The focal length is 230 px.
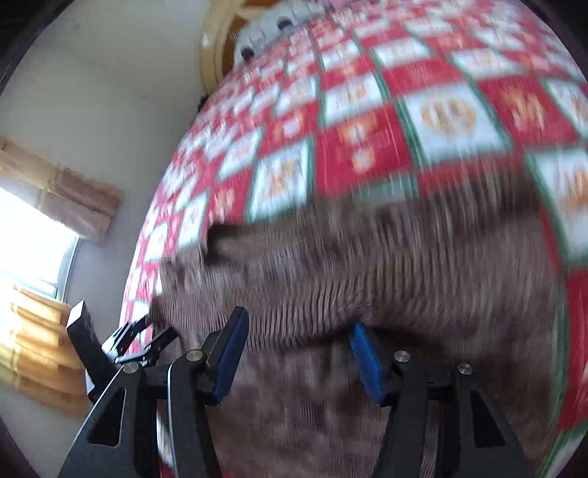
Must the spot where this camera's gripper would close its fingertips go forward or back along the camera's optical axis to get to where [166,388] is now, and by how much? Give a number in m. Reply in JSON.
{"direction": "back", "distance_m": 0.069}

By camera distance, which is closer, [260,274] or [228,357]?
[228,357]

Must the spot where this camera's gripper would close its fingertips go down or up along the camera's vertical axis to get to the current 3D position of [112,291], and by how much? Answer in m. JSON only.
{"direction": "down", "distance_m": 0.215}

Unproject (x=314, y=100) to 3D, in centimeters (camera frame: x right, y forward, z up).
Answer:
(2.7, 27.9, 22.6)

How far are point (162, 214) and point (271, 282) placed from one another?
541mm

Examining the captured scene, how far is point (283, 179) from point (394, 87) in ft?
0.58

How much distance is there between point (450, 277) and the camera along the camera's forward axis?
10.7 centimetres

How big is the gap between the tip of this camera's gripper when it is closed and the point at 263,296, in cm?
5.8

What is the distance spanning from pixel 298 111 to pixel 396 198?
232 millimetres

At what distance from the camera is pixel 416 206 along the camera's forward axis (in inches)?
5.19

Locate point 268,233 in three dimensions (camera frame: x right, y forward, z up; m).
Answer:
(-0.026, 0.208, 0.018)

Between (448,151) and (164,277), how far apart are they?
1.290ft

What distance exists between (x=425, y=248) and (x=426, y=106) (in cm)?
15.2

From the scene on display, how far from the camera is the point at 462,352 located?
0.300 feet

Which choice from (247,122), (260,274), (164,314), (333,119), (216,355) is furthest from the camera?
(247,122)

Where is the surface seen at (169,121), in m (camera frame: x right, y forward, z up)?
(-1.113, 1.508, 1.162)

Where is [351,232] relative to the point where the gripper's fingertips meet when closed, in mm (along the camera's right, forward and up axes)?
(38, 25, 51)

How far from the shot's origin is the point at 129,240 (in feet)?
4.04

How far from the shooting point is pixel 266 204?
0.25 metres

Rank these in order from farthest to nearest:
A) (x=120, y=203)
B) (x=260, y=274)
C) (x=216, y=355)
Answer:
1. (x=120, y=203)
2. (x=260, y=274)
3. (x=216, y=355)

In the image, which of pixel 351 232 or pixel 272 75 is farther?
pixel 272 75

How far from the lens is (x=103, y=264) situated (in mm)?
1067

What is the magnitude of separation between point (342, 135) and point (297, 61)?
0.41 metres

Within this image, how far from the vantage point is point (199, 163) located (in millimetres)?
499

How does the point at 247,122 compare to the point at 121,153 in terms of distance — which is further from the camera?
the point at 121,153

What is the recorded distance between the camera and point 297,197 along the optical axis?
219mm

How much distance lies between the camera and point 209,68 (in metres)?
1.09
